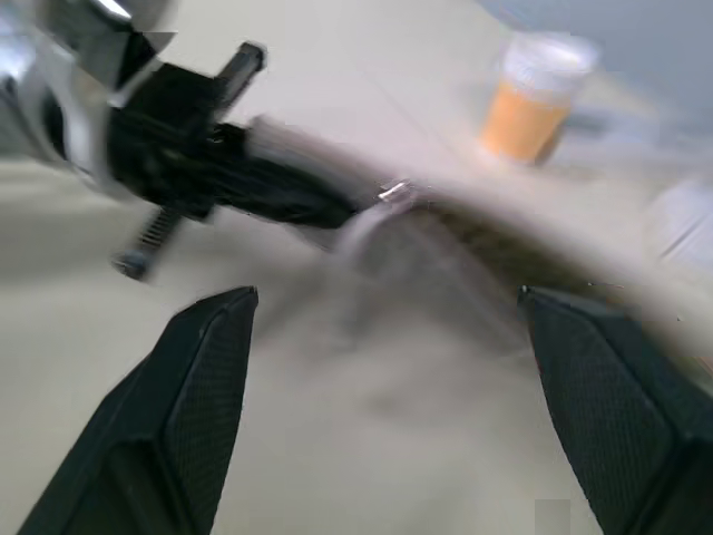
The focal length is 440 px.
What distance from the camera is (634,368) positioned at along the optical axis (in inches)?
2.51

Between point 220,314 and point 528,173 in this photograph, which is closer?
point 220,314

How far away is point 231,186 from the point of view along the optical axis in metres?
0.19

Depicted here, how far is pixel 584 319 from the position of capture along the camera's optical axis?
0.07m

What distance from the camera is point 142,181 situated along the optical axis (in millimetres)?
187

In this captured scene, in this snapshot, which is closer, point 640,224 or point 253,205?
point 253,205

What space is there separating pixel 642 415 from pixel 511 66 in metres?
0.35

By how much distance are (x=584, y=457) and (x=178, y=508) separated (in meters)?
0.07

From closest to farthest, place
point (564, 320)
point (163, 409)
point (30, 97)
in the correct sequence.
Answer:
point (163, 409) < point (564, 320) < point (30, 97)

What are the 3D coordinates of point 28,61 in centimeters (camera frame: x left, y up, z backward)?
(12.2, 7.8, -16.5)

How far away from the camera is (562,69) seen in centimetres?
34.9

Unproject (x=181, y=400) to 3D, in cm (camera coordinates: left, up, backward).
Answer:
(2.3, -1.8, -6.0)

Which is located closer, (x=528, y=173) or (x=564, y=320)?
(x=564, y=320)

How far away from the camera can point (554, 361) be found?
0.278ft

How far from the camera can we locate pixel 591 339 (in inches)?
2.86

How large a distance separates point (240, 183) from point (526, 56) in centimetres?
27.2

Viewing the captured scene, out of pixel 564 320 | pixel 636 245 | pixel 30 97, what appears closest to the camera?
pixel 564 320

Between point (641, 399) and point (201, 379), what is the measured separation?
6.4cm

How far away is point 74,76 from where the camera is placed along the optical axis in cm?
16.4

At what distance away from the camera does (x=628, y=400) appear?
0.207 feet

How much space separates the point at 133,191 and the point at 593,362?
19.2 cm

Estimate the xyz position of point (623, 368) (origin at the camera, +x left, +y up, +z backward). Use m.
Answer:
(-0.041, -0.015, -0.065)
